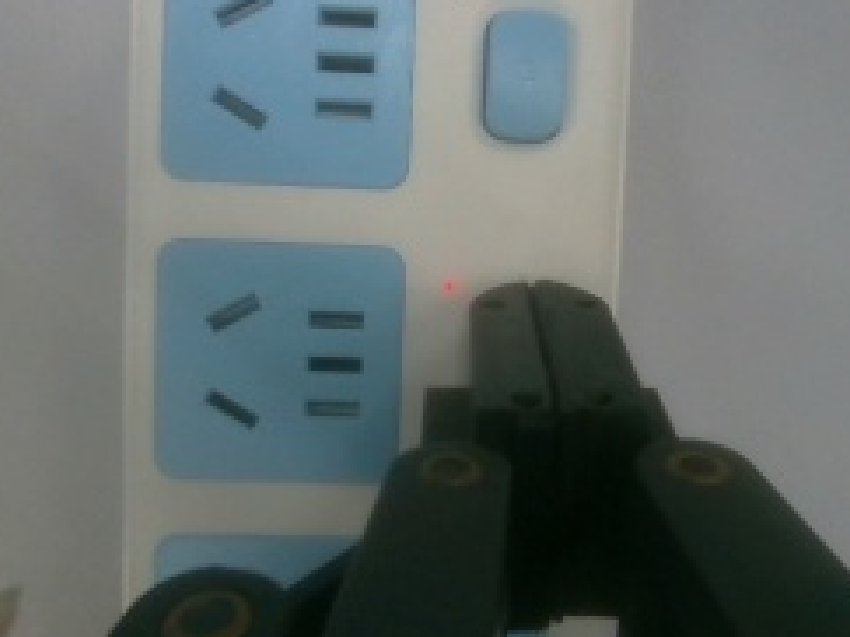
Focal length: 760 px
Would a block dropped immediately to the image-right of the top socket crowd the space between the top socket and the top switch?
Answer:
yes
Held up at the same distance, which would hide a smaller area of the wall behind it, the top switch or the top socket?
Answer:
the top switch
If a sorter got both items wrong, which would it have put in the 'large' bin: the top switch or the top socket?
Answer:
the top switch
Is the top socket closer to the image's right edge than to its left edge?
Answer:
no
